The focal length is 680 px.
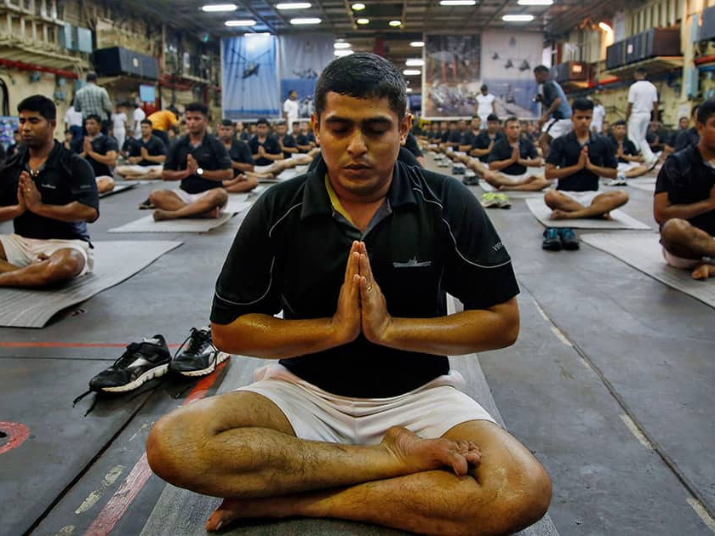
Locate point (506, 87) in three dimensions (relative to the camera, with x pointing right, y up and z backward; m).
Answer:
(5.31, 6.46, -24.24)

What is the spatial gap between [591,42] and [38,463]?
86.1 ft

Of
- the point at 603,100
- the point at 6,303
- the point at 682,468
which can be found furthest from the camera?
the point at 603,100

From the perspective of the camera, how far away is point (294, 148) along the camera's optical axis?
14894 millimetres

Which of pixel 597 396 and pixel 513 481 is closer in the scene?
pixel 513 481

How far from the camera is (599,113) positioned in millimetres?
17517

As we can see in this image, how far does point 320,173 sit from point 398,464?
834 mm

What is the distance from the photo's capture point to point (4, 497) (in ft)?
6.79

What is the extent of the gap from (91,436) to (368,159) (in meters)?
1.51

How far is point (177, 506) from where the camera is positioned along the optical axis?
192 cm

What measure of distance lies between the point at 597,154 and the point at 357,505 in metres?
6.09

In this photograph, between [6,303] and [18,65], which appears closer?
[6,303]

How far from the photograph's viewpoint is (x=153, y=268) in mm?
5204

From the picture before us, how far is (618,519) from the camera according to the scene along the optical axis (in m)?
1.92

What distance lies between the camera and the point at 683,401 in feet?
8.95

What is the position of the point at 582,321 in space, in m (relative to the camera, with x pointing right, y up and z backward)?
(1.27, -0.30, -3.82)

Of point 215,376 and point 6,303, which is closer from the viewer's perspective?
point 215,376

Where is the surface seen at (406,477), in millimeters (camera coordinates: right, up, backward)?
(124, -532, -1726)

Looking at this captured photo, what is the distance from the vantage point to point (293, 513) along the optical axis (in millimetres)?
1785

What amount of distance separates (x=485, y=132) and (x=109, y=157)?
22.8 ft

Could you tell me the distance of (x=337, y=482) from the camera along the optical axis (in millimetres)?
1767

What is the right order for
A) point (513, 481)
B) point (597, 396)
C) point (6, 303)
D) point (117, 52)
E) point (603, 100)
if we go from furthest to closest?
1. point (603, 100)
2. point (117, 52)
3. point (6, 303)
4. point (597, 396)
5. point (513, 481)

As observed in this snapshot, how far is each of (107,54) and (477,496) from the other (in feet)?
61.4
